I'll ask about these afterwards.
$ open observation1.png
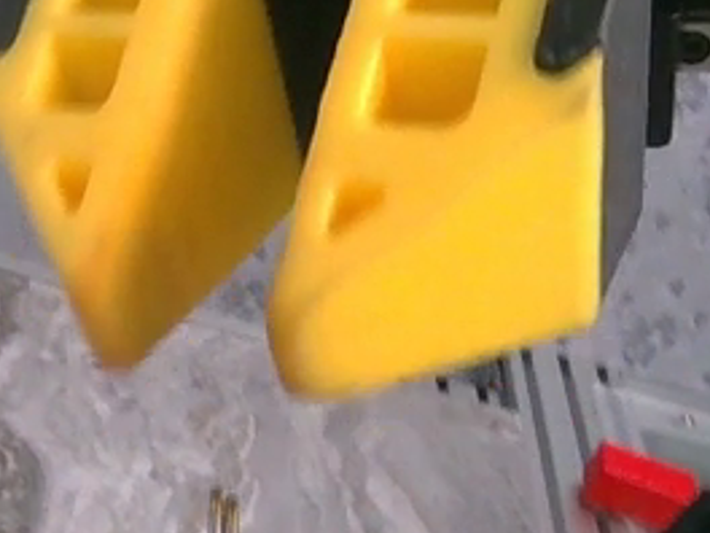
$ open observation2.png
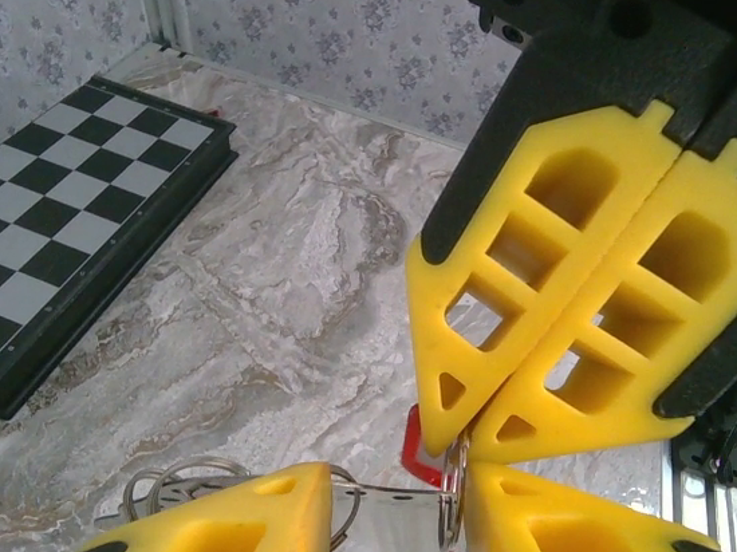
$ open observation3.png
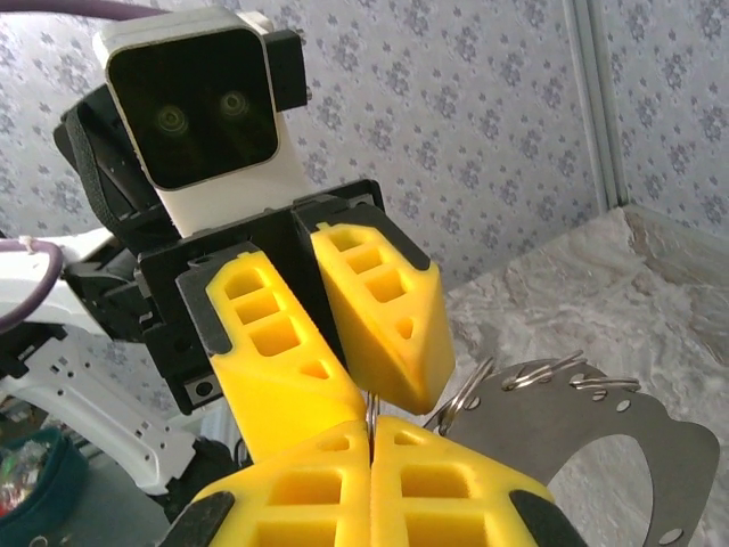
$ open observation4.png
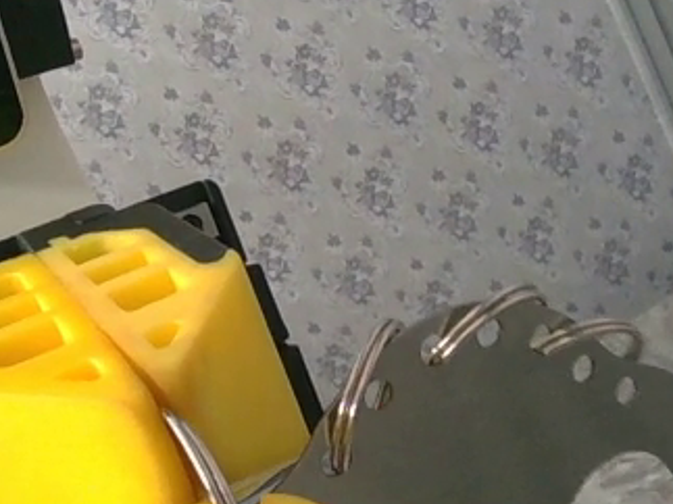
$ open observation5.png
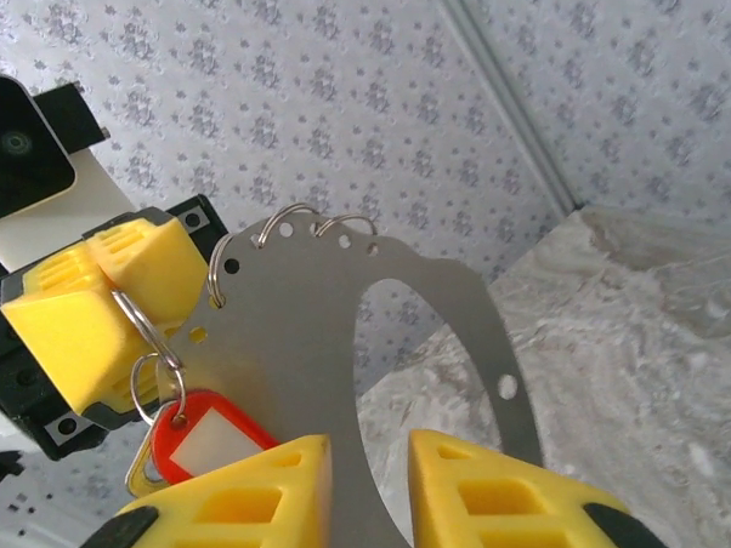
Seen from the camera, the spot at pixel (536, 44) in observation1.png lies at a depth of 10 centimeters.
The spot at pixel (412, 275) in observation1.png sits 10 centimeters from the camera.
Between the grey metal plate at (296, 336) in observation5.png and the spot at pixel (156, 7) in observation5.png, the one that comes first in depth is the grey metal plate at (296, 336) in observation5.png.
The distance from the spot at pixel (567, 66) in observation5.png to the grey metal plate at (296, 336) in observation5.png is 67 centimeters.
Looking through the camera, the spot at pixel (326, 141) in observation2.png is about 66 centimeters away.
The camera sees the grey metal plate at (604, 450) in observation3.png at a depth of 46 centimeters.
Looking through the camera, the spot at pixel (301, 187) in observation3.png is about 17 centimeters away.
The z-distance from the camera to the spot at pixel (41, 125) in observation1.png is 11 centimeters.
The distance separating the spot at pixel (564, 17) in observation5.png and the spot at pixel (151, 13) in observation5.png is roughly 54 centimeters.
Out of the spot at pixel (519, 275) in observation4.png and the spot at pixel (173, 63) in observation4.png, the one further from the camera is the spot at pixel (519, 275) in observation4.png.
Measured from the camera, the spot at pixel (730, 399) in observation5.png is 43 centimeters away.
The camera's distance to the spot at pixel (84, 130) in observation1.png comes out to 11 centimeters.
